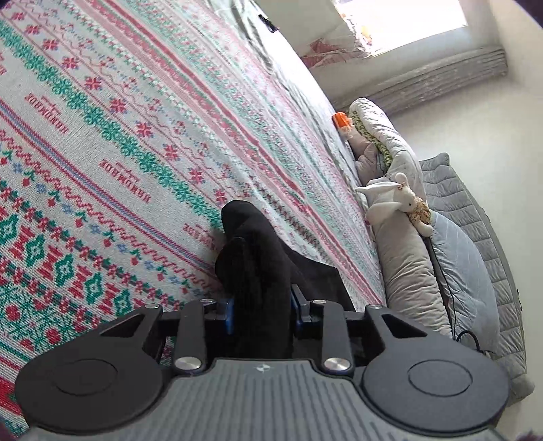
The spot at (357, 85) closer than 100 centimetres to the lens? True or false?
false
If I'm looking through this camera, how far away is the spot at (413, 104)?
Close to 210.6 centimetres.
How far does the camera sit from the spot at (63, 188)?
The camera is 10.2 centimetres from the spot at (63, 188).
Find the depth of the spot at (402, 325).
7.9 centimetres or so.
Please identify which of the spot at (328, 314) and the spot at (229, 117) is nearest the camera.
The spot at (328, 314), it seems.
The spot at (50, 240) closer than 20 centimetres to the lens? True or false?
true
